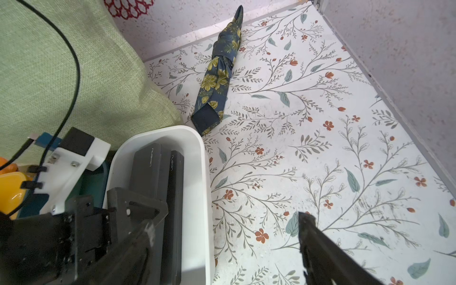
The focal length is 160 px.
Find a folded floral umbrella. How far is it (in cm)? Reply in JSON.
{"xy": [219, 73], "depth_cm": 35.6}
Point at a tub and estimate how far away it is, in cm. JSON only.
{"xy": [194, 173], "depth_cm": 29.7}
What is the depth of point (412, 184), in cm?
22.7
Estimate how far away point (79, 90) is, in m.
0.200
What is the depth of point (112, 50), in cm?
19.8
